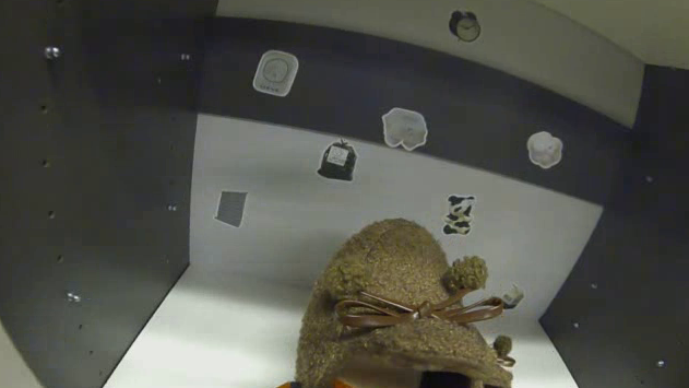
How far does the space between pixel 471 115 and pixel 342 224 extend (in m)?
0.199

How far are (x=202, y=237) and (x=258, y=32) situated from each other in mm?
274

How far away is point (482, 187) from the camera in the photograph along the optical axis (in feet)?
1.259

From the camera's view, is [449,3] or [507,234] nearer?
[449,3]

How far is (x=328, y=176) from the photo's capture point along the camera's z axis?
14.59 inches

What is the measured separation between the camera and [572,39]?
307mm

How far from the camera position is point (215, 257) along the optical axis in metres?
0.406

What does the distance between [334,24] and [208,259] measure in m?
0.341

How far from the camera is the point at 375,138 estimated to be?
13.98 inches

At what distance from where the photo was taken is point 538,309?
18.77 inches

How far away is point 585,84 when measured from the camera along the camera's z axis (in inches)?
13.02

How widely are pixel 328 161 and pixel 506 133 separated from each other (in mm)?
202

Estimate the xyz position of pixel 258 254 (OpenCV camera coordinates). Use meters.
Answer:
(-0.104, 0.082, 0.407)

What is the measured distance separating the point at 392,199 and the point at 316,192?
8.5cm

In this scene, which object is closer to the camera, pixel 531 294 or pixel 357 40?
pixel 357 40

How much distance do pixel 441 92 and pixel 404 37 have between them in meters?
0.073

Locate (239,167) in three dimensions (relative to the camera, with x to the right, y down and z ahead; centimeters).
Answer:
(-11.1, -3.3, 36.1)

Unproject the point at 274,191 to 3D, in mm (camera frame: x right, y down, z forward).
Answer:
(-76, -3, 375)

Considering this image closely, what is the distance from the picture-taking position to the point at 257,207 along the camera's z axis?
38.2 centimetres

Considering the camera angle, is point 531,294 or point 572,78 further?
point 531,294

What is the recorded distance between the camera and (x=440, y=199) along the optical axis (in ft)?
1.273
